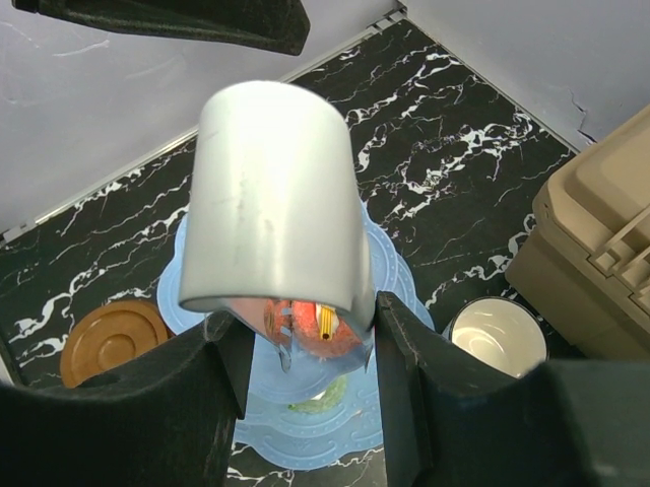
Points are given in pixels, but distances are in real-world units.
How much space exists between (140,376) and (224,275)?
0.083 feet

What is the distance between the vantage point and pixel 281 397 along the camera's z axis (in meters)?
0.263

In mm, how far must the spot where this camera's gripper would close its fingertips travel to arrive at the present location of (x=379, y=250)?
147

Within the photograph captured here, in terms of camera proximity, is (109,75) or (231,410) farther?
(109,75)

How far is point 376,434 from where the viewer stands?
42.8 cm

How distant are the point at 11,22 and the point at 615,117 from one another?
68.7 cm

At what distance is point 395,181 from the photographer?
0.574m

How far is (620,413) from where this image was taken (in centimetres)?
3.1

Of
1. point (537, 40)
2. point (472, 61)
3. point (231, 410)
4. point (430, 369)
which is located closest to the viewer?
point (430, 369)

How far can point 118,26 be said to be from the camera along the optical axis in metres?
0.121

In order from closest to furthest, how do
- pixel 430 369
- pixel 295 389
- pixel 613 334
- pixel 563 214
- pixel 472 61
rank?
pixel 430 369 → pixel 295 389 → pixel 563 214 → pixel 613 334 → pixel 472 61

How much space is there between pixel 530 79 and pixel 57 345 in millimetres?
692

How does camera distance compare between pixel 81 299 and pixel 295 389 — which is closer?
pixel 295 389

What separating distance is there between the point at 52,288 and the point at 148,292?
0.385 ft

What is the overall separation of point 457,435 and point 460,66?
0.701m

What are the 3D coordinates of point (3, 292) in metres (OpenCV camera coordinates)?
(-0.379, 0.058, 0.526)

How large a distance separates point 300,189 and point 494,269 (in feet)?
1.526

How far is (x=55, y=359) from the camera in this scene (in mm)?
487

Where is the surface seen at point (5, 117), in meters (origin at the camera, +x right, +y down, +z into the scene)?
(-0.355, -0.140, 0.497)

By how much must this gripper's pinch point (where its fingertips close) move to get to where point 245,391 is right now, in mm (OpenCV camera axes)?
(-20, 24, -20)

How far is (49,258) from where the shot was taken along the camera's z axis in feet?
1.784

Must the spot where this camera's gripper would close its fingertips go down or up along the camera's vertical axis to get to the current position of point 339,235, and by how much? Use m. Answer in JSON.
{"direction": "up", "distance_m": 0.021}

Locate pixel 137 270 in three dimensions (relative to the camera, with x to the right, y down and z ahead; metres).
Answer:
(-0.223, 0.032, 0.530)

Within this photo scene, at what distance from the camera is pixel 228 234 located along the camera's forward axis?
94 mm

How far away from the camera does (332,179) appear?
10.8 centimetres

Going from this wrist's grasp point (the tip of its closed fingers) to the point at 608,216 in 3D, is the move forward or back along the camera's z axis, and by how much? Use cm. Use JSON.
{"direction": "forward", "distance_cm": 16.8}
